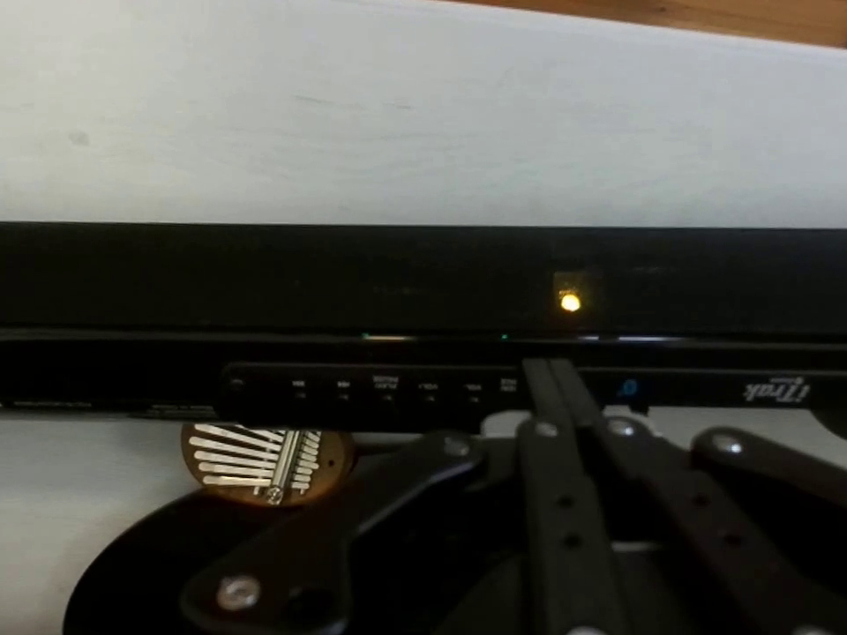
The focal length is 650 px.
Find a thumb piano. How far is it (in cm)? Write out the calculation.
Pixel: (266, 463)
Edge pixels: (185, 461), (347, 472)
Size in the image = √((347 - 185)² + (472 - 461)²) = 162 px
Real size ≈ 6.6 cm
Distance = focal length × real size / size in the image = 650 × 6.6 / 162 = 26.5 cm
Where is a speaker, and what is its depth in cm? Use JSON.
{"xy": [393, 279], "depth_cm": 20.8}
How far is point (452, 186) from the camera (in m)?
0.266
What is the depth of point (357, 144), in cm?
26.5
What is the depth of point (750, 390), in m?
0.188
